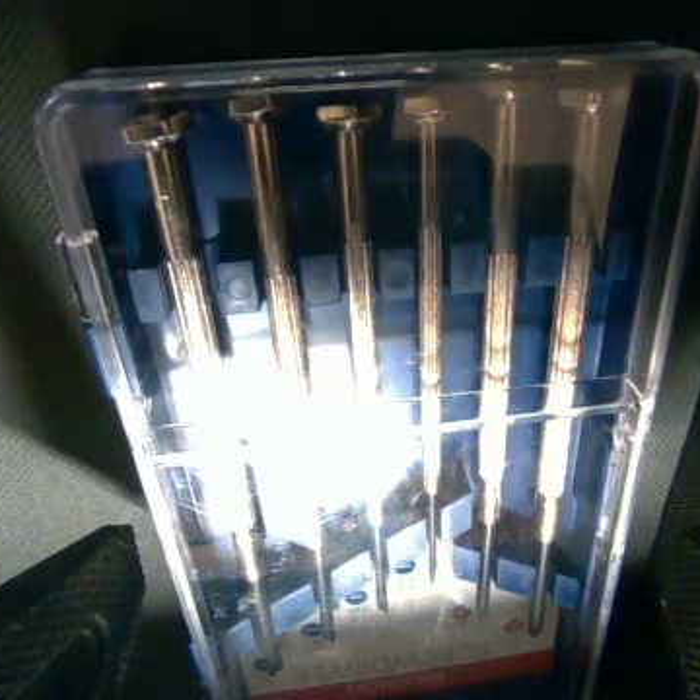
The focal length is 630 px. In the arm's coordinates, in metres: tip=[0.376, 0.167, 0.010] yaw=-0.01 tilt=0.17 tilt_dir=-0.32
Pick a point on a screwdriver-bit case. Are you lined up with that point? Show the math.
Screwdriver-bit case: at (374, 240)
Spot straight below the gripper: (390, 533)
Gap right in the image ≈ -0.003 m
Gap up in the image ≈ 0.051 m
Image right, in the arm's axes = (cos(yaw), sin(yaw)) = (cos(-0.01), sin(-0.01)) = (1.000, -0.010)
Image up, in the arm's axes = (-sin(yaw), cos(yaw)) = (0.010, 1.000)
Move = gap right · image right + gap up · image up = -0.003 · (1.000, -0.010) + 0.051 · (0.010, 1.000) = (-0.002, 0.051) m
New position = tip + move = (0.376, 0.167) + (-0.002, 0.051) = (0.374, 0.218) m
Length of the move = √((-0.002)² + 0.051²) = 0.051 m
Lined up (within 0.02 m)? 0.051 ≥ 0.02, so no
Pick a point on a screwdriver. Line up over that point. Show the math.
Screwdriver: at (586, 234)
Spot straight below the gripper: (390, 533)
Gap right in the image ≈ 0.024 m
Gap up in the image ≈ 0.050 m
Image right, in the arm's axes = (cos(yaw), sin(yaw)) = (cos(-0.01), sin(-0.01)) = (1.000, -0.010)
Image up, in the arm's axes = (-sin(yaw), cos(yaw)) = (0.010, 1.000)
Move = gap right · image right + gap up · image up = 0.024 · (1.000, -0.010) + 0.050 · (0.010, 1.000) = (0.025, 0.050) m
New position = tip + move = (0.376, 0.167) + (0.025, 0.050) = (0.401, 0.217) m
Length of the move = √(0.025² + 0.050²) = 0.056 m
Lined up before moving (within 0.02 m)? 0.056 ≥ 0.02, so no
